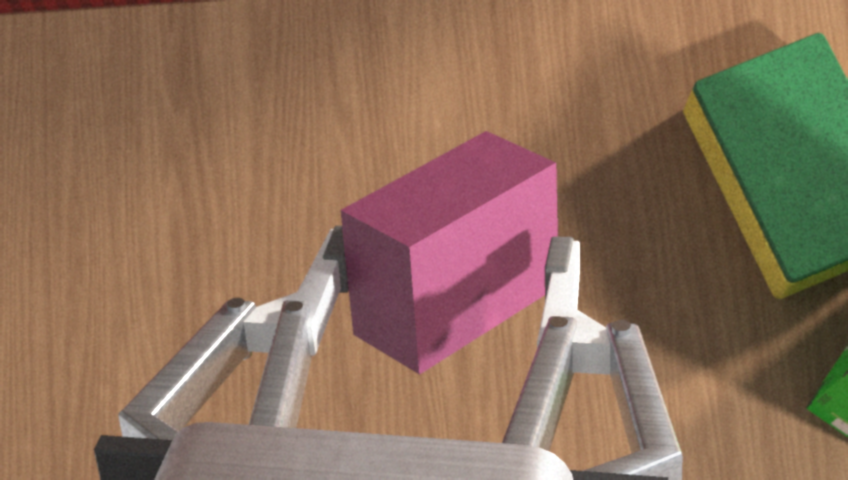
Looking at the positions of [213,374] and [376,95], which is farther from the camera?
[376,95]

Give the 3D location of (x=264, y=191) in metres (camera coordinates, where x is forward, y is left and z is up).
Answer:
(0.808, 0.074, 0.023)

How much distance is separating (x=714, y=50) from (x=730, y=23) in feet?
0.05

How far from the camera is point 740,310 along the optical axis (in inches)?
31.23

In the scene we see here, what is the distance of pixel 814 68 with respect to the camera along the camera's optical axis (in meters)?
0.79

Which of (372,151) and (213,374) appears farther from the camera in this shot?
(372,151)

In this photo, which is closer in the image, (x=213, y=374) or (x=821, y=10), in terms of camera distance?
(x=213, y=374)

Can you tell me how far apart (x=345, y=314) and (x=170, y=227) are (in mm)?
91

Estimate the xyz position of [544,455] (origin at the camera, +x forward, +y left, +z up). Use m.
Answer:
(0.354, -0.025, -0.044)

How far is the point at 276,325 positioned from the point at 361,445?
7.4cm

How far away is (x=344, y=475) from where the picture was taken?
351mm

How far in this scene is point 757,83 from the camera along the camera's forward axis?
78.6 cm

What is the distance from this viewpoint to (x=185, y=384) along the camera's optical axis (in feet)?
1.35

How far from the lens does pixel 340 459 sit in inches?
13.98

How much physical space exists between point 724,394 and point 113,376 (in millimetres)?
276

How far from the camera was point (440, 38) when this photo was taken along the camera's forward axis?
0.83 meters

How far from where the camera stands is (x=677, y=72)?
825mm

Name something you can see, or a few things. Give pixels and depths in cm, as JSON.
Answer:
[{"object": "sponge", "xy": [781, 158], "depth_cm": 77.6}]
